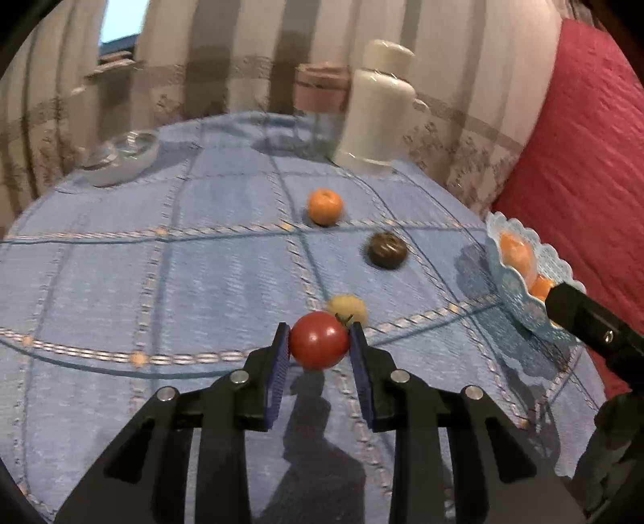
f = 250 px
Input: If someone wrongly assumed the mandarin at (325, 206) and the small fruit at (347, 308) were equally far from the camera, would they overestimate or underestimate how big the mandarin at (325, 206) is compared with the small fruit at (347, 308)?
Output: underestimate
Input: If a flash went off at the camera, which object would its light reach last, the tomato at (318, 341) or the mandarin at (325, 206)?
Output: the mandarin
